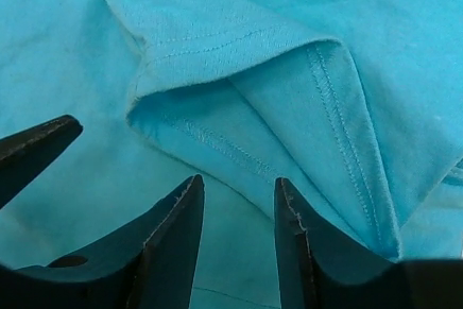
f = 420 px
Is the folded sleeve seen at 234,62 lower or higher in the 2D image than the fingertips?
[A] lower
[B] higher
B

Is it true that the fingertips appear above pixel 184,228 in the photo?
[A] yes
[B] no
A

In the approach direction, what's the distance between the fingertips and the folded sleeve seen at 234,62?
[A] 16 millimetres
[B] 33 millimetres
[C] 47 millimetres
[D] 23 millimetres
C

